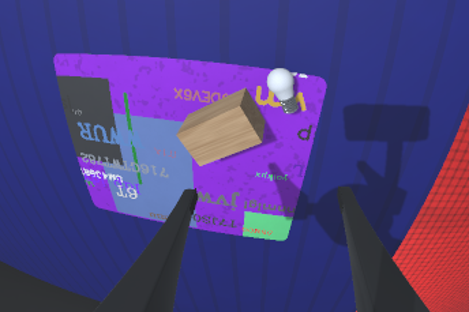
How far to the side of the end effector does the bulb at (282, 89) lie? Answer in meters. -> 0.010 m to the right
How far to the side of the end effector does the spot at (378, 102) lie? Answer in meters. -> 0.100 m to the right
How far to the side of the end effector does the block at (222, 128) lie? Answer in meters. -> 0.039 m to the left
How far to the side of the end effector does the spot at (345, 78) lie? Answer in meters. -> 0.066 m to the right
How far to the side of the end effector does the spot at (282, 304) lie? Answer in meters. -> 0.020 m to the right
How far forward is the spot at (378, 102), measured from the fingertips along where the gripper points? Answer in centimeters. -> 11.7 cm
